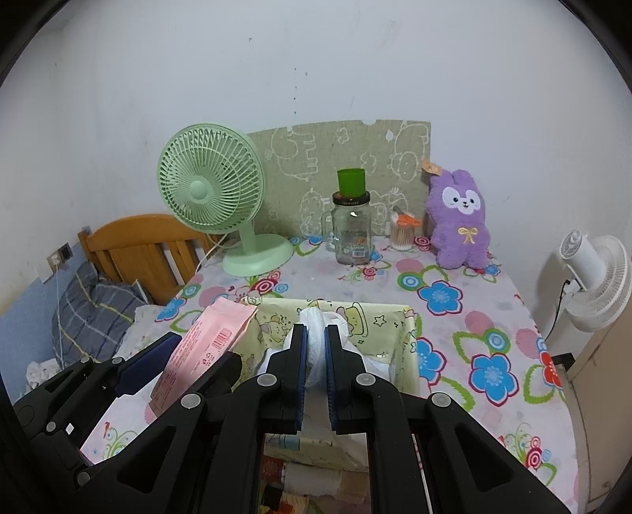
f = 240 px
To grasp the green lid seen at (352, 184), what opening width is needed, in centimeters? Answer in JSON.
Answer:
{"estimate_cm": 4.9}
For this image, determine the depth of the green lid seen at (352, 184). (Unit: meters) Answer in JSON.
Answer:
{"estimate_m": 0.413}
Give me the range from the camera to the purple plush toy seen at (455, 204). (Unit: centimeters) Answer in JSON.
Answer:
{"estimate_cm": 41.7}
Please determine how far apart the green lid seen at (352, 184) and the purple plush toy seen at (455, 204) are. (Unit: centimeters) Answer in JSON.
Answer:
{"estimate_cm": 21.6}
